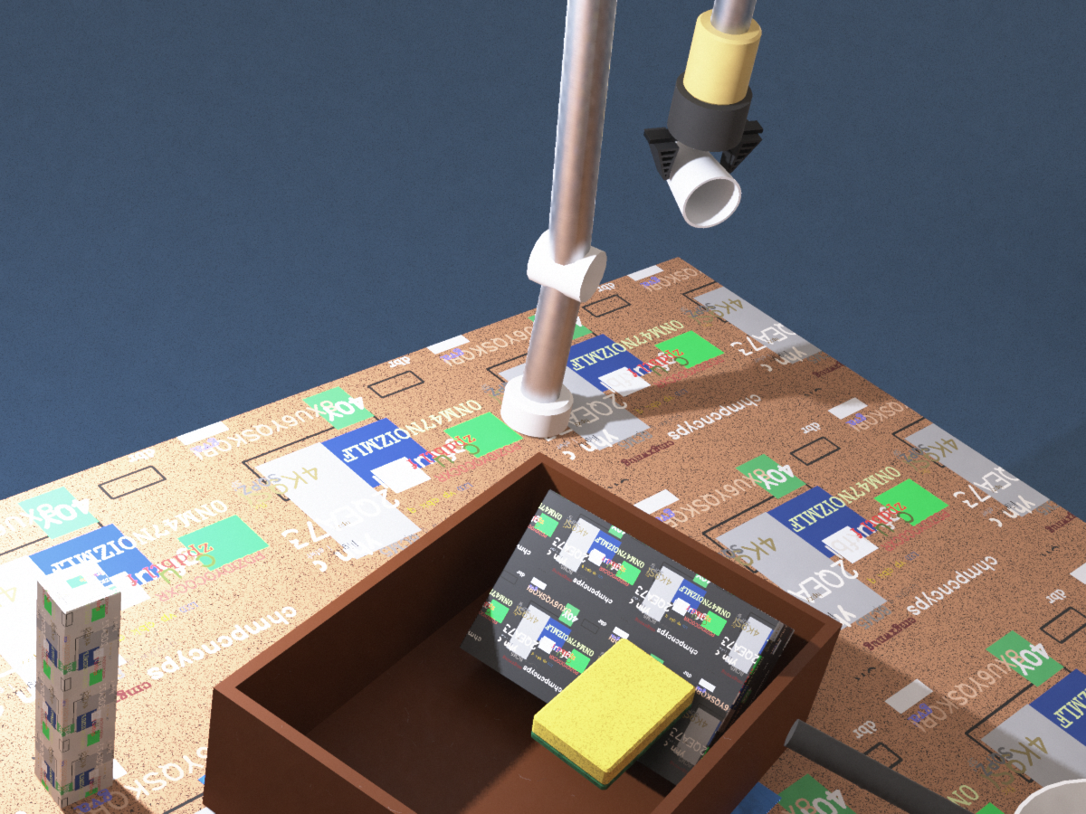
Ranking the cup at (702, 187) and the surface at (366, 94) by depth, the farther comes out as the surface at (366, 94).
Between the surface at (939, 653) and the box at (635, 599), the one that comes first in depth is the box at (635, 599).
Measured in 3D, the distance from the sponge at (613, 713) to the cup at (702, 187) is 0.79 m.
Of the surface at (760, 475) and the sponge at (613, 713), the one farther from the camera is the surface at (760, 475).
